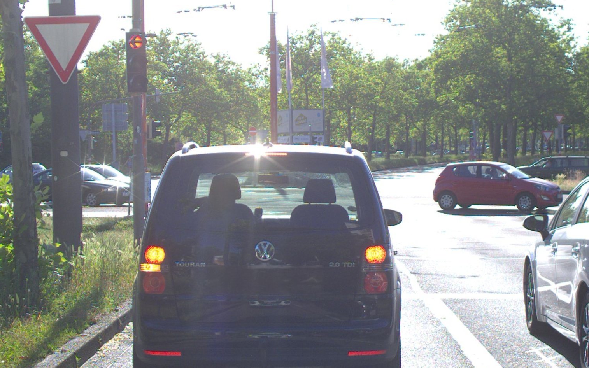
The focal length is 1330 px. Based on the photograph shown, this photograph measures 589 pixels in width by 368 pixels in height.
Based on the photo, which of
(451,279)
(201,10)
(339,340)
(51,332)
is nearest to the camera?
(339,340)

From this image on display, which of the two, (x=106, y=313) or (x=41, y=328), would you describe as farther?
(x=106, y=313)

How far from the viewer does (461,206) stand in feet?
139

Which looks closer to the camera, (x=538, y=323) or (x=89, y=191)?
(x=538, y=323)

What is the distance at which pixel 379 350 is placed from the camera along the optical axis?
798 cm

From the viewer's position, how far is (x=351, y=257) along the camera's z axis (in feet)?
26.3

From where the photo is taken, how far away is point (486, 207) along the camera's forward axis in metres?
41.7

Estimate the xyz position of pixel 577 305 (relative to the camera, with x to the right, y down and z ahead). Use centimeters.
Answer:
(210, 90, 989)

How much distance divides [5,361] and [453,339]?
4.21 metres

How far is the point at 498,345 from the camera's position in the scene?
1113 cm

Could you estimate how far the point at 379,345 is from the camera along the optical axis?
7975 millimetres

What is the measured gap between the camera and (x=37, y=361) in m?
9.28

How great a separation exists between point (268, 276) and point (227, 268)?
0.25 metres

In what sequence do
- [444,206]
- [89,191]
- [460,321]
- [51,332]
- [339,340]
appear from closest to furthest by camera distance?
[339,340] → [51,332] → [460,321] → [444,206] → [89,191]

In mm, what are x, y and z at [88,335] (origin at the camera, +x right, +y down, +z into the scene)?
(-1650, 1206, 10703)

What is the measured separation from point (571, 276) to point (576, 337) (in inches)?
18.2

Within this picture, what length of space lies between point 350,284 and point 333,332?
0.30 m

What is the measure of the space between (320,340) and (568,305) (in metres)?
2.97

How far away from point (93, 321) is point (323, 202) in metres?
3.83

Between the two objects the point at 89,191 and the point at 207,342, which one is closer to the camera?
the point at 207,342

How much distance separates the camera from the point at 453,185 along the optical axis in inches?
1623

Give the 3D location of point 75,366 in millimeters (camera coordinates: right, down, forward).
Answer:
(-1528, 1265, 9330)
